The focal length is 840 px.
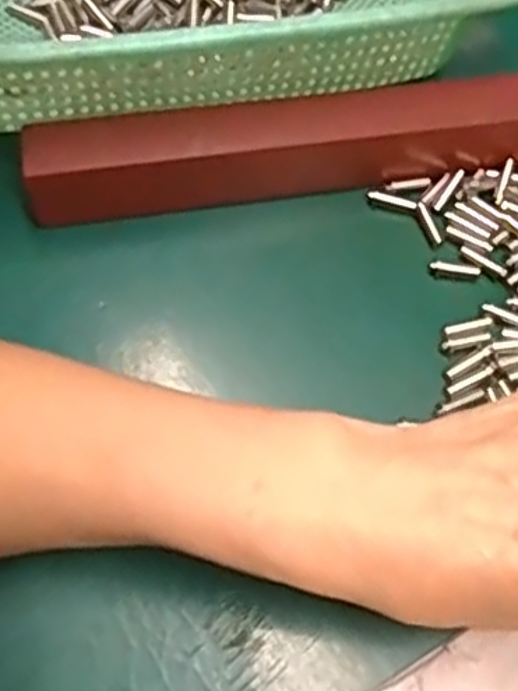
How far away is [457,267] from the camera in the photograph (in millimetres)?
348

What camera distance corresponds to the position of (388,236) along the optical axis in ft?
1.165

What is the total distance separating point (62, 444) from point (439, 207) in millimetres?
192

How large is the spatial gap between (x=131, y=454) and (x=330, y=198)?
15.9cm

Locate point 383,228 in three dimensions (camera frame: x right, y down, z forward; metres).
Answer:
(0.054, -0.052, 0.357)

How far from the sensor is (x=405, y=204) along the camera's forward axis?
36.0cm

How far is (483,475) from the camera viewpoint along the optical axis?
248mm

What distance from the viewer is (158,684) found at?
0.285 meters

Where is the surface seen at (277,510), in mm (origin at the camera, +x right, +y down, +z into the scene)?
(6, 45, 250)

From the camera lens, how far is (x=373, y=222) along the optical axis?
0.358 m

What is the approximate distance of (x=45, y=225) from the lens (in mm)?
355

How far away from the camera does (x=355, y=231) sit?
1.172ft

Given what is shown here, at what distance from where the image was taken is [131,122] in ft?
1.087

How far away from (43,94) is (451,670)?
251 mm

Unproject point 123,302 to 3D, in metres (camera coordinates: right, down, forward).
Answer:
(-0.056, -0.020, 0.358)
